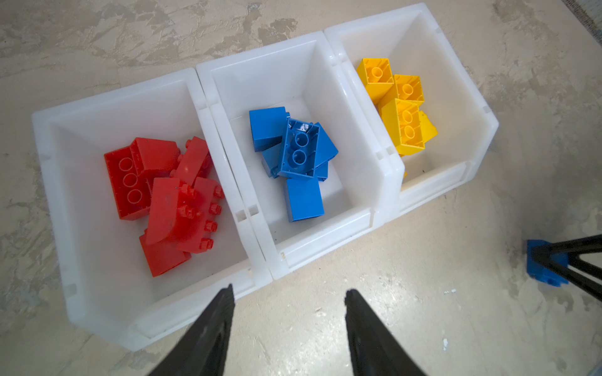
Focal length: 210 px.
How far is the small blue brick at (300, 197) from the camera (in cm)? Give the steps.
Physical size: about 3.4 cm
Opposite edges: (286, 201), (320, 194)
Size in the image = sqrt((320 - 286)^2 + (201 - 194)^2) = 35 px
Depth = focal length * physical size / size in the image = 210 * 3.4 / 35 = 20.4 cm
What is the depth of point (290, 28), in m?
0.287
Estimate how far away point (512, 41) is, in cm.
32.8
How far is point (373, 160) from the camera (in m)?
0.182
